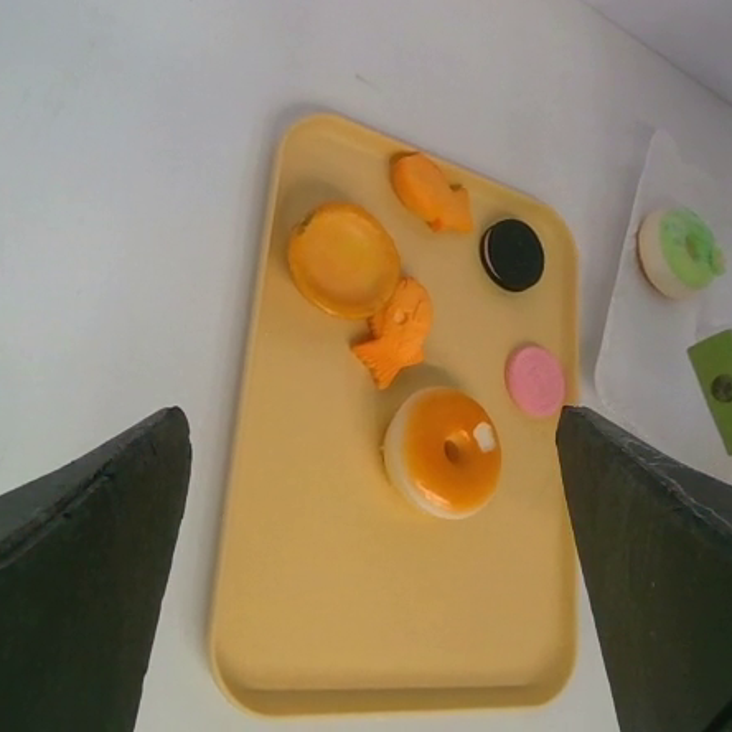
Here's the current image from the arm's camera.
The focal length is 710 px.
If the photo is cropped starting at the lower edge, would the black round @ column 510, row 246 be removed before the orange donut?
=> no
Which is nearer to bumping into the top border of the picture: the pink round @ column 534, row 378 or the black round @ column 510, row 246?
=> the black round
